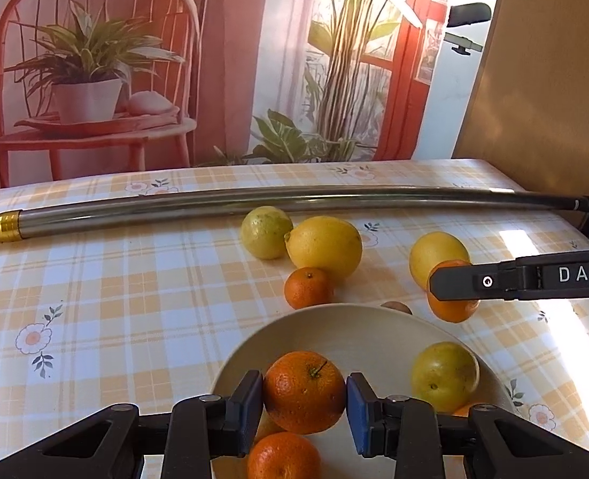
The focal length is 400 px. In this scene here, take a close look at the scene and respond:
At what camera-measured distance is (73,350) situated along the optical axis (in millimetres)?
247

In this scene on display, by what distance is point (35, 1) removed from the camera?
1.681 feet

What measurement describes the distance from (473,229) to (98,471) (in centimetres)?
48.3

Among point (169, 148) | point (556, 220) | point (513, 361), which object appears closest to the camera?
point (513, 361)

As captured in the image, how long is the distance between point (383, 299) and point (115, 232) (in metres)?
0.261

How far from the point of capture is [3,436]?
0.180 metres

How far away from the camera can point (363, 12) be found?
69.6 cm

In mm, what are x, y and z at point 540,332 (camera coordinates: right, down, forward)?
(234, 83, 322)

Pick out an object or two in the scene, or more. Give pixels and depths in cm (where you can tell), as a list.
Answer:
- yellow-green fruit (444,377): 22.0 cm
- small tangerine (283,462): 17.4 cm
- metal pole (256,202)
- checked tablecloth (94,299): 29.2 cm
- pale bowl (363,322): 28.3 cm

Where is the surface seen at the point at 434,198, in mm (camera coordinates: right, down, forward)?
(172, -53, 473)

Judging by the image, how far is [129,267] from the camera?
0.328 metres

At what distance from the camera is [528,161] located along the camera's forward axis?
68.1cm

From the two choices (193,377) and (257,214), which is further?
(257,214)

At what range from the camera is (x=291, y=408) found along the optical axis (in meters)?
0.132

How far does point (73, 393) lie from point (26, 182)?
690 mm

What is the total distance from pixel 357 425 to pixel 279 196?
32.6cm

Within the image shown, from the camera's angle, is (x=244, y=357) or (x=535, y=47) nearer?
(x=244, y=357)

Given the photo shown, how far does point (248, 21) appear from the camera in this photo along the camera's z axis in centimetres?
66.8
